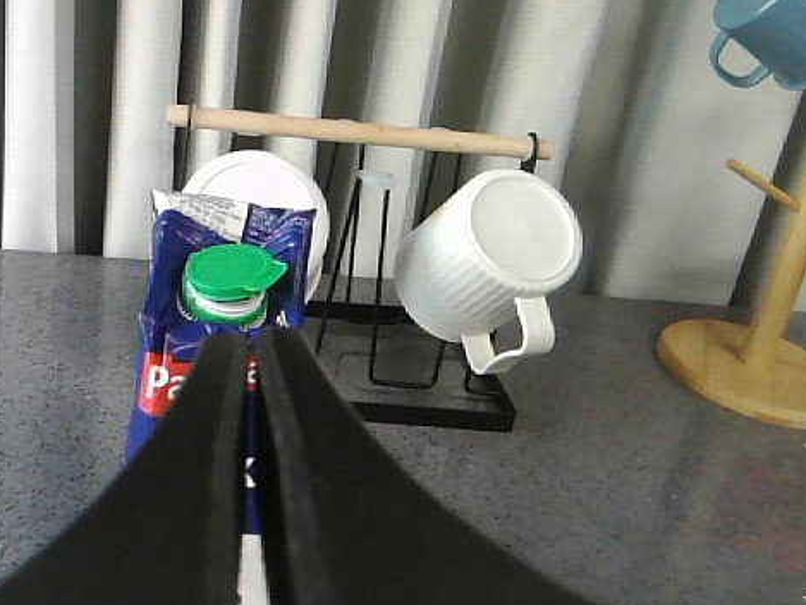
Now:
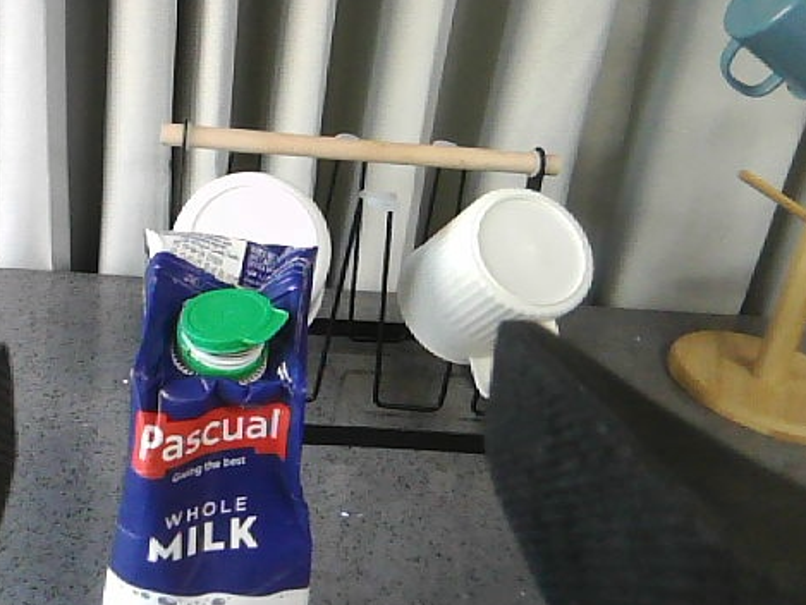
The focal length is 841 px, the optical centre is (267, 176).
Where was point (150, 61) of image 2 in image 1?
[156, 48]
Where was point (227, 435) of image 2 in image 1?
hidden
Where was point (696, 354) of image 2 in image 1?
[685, 341]
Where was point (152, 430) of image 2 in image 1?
[158, 370]
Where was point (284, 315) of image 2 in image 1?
[283, 266]
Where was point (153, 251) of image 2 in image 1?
[161, 209]
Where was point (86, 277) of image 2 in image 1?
[91, 260]
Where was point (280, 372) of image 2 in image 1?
[279, 319]
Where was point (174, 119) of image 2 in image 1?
[179, 102]
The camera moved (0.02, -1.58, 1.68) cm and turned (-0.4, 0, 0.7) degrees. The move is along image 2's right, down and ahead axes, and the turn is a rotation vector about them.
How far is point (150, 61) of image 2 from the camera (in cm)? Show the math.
In image 1: (156, 48)
Lens distortion: small
Corrected for the turn = (156, 48) rotated by (0.4, 0, -0.7) degrees = (154, 43)
Parallax in y = 43 − 61 = -18 px
Pixels from centre = 43 − 176 = -133 px
Depth = (focal length × move down − pixels from centre × move ahead) / parallax = (841 × (-1.58) − (-133) × 1.68) / (-18) = (-1328.78 − (-223.44)) / (-18) = -1105.34 / (-18) = 61.4 cm
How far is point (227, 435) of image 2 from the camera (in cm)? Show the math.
In image 1: hidden, so can't triangulate
Depth ≈ 26.6 cm
